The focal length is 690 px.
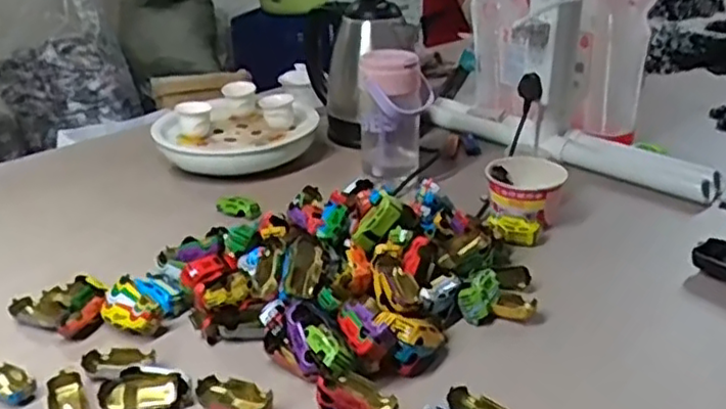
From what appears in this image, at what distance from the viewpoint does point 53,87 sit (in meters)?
2.26

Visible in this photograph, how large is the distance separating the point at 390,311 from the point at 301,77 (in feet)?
2.17

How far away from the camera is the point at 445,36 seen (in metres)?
1.98

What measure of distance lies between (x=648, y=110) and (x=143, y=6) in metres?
1.90

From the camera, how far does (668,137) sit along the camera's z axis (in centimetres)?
110.3

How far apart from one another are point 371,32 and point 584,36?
31.7cm

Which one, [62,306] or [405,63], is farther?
[405,63]

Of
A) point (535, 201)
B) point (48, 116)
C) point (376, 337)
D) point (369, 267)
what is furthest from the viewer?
point (48, 116)

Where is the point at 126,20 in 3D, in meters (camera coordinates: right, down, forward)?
(-0.837, -0.649, 2.431)

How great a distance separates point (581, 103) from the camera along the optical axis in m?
1.03

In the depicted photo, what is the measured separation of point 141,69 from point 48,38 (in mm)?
310

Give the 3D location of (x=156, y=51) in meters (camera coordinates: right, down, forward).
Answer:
(-0.732, -0.543, 2.445)

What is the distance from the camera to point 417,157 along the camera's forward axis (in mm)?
974

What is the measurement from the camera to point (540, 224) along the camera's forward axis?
82.4 cm

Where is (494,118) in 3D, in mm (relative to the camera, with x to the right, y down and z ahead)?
(212, -140, 1113)

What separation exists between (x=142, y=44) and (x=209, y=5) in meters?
0.29

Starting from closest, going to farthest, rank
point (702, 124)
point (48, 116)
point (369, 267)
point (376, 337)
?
point (376, 337)
point (369, 267)
point (702, 124)
point (48, 116)

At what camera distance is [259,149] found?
3.242ft

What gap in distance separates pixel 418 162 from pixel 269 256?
358mm

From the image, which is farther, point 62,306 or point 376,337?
point 62,306

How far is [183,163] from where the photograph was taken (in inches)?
39.04

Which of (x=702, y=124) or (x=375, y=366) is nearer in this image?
(x=375, y=366)

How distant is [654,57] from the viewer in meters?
1.30
